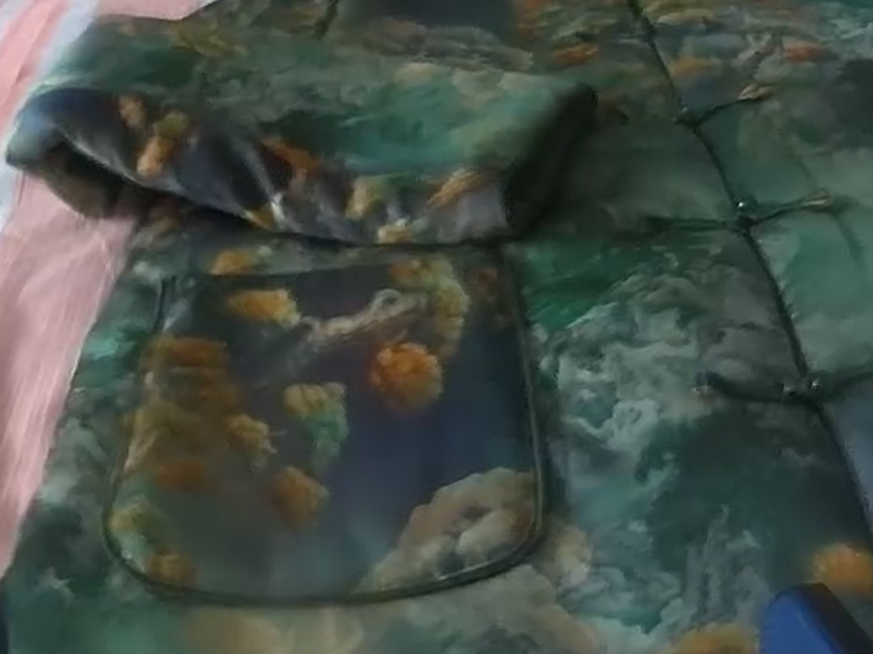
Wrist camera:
Seen from the camera, the big patch pocket near [333, 429] lies at a depth of 12.0 inches.
Width-wise, the big patch pocket near [333, 429] comes in at 5.5 inches.
